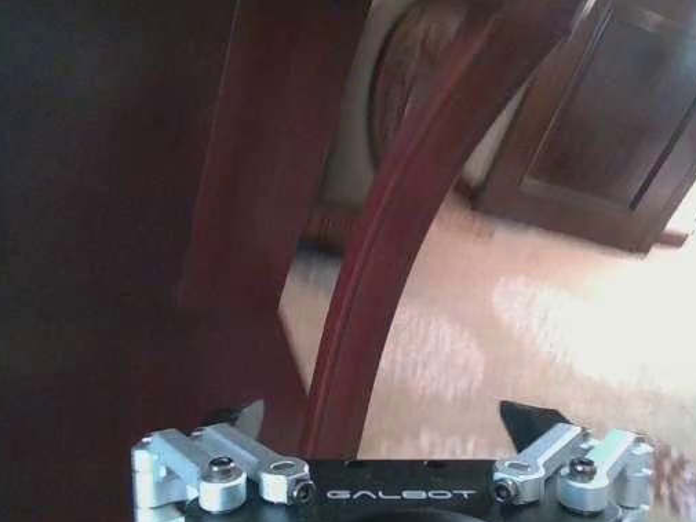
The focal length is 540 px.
Tell me the depth offset from the curved table leg at column 405, row 218 to pixel column 64, row 211. Measure in centimeters.
Answer: 26 centimeters
Depth to pixel column 629, row 156, please. Measure in centimeters.
Answer: 203 centimeters
Which is farther out, pixel column 546, row 368 or pixel column 523, row 214?
Answer: Pixel column 523, row 214
